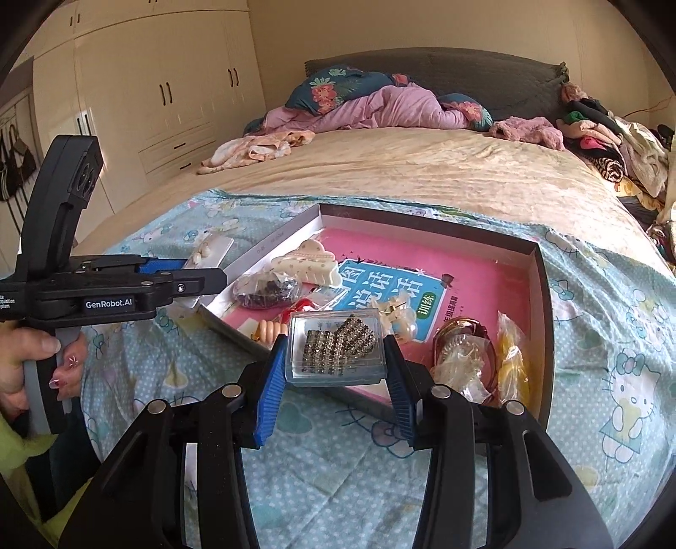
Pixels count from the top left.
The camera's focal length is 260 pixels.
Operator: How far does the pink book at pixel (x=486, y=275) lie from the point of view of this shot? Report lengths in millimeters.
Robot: Roughly 250 mm.
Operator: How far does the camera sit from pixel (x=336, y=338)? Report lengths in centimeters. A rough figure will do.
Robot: Roughly 11 cm from the viewpoint.
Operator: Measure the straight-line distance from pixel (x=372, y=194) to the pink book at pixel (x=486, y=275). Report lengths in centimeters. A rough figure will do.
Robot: Estimated: 28 cm.
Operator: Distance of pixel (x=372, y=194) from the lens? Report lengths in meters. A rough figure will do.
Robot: It's 0.46 m away.
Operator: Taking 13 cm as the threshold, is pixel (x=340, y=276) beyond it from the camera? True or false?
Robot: True.
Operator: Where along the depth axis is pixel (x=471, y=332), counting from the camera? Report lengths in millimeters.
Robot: Roughly 168 mm.
